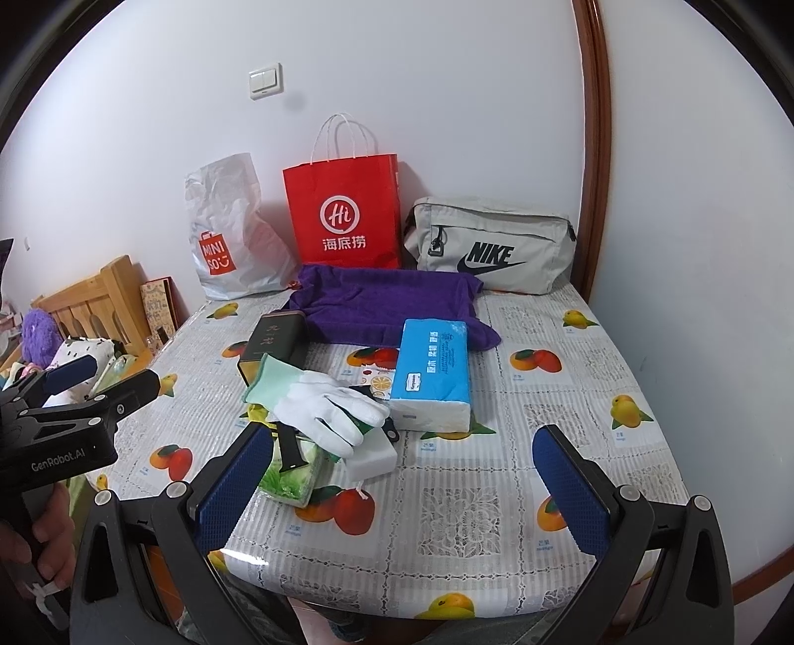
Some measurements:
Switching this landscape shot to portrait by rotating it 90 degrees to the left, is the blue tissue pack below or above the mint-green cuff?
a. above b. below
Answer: a.
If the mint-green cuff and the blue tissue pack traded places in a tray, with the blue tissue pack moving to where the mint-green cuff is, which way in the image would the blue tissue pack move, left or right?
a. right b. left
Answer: b.
